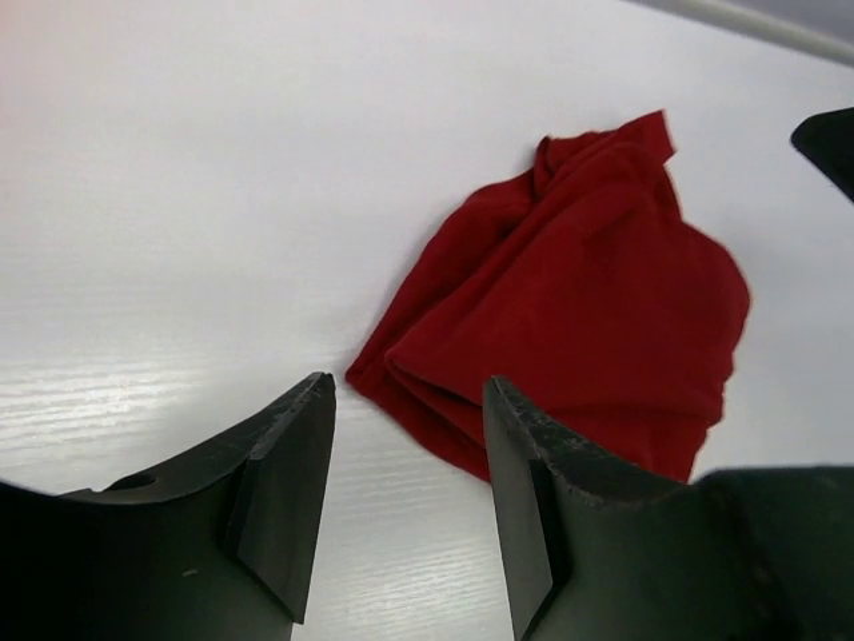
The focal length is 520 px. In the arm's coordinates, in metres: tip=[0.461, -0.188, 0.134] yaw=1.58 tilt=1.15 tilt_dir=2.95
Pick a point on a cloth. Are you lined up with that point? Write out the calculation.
Cloth: pixel (567, 283)
Going straight down, the gripper lands at: (324, 410)
Gap right in the picture ≈ 0.111 m
Gap up in the picture ≈ 0.062 m
Picture right, in the arm's axes = (cos(yaw), sin(yaw)) = (cos(1.58), sin(1.58)) = (-0.009, 1.000)
Picture up, in the arm's axes = (-sin(yaw), cos(yaw)) = (-1.000, -0.009)
Move = gap right × picture right + gap up × picture up = 0.111 × (-0.009, 1.000) + 0.062 × (-1.000, -0.009) = (-0.063, 0.110) m
New position = tip + move = (0.461, -0.188) + (-0.063, 0.110) = (0.398, -0.078) m
Distance to move = √((-0.063)² + 0.110²) = 0.127 m
Lined up (within 0.02 m)? 0.127 ≥ 0.02, so no
